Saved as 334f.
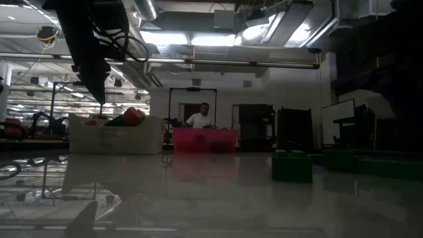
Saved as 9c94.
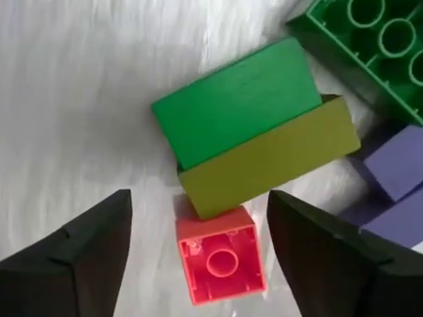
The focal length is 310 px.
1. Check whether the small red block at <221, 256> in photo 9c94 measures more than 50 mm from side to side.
Nope
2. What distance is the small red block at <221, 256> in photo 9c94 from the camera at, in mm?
~125 mm
